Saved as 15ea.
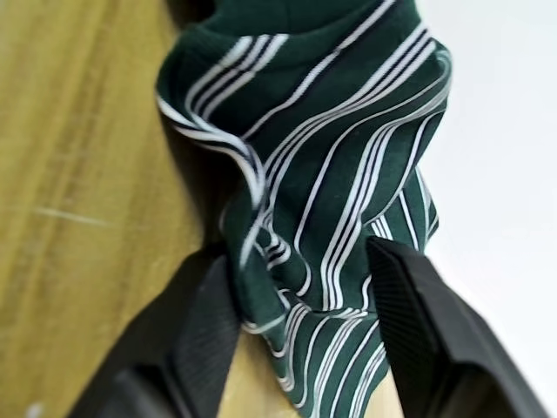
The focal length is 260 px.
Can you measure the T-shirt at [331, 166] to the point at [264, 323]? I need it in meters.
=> 0.065
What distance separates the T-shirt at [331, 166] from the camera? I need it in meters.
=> 0.107
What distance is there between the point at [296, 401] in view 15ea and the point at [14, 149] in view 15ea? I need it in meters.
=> 0.176
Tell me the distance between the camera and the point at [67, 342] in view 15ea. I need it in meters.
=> 0.071
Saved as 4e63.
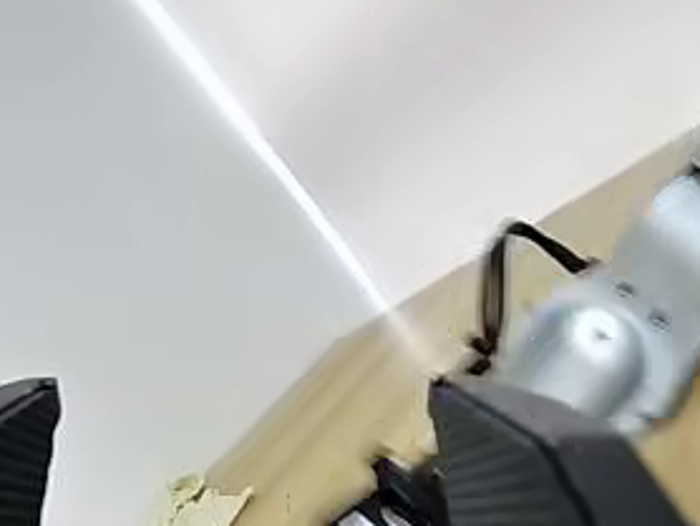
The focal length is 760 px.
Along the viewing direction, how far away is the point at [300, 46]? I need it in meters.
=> 0.958
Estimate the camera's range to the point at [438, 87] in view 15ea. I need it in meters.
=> 0.089
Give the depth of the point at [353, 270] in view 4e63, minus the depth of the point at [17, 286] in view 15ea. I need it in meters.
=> 0.997
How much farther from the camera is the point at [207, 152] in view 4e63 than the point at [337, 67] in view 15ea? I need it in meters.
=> 0.903
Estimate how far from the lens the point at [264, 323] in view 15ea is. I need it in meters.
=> 0.089
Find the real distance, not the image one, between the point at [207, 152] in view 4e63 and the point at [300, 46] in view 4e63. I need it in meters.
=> 0.175
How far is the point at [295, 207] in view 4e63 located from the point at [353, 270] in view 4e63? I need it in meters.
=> 0.118
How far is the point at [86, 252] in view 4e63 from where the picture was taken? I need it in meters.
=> 0.829
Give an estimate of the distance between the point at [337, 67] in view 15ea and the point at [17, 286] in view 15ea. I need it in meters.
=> 0.104
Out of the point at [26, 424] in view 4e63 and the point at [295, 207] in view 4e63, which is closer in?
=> point at [26, 424] in view 4e63
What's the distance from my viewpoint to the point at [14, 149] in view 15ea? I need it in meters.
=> 0.065
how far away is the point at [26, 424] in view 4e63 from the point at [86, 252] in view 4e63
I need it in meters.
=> 0.791
